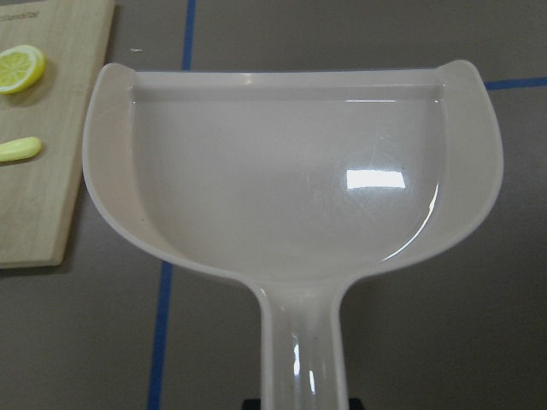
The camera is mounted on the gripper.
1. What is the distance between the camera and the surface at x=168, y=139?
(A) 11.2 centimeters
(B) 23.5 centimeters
(B)
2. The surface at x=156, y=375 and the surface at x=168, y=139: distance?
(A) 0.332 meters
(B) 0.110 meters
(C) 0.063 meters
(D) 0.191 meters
(D)
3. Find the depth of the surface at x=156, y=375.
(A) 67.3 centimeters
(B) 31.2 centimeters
(B)
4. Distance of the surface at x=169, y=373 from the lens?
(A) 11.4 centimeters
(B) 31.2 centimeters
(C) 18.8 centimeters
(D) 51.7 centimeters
(B)
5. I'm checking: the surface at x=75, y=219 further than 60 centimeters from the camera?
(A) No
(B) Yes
(A)
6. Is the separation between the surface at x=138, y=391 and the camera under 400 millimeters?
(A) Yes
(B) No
(A)
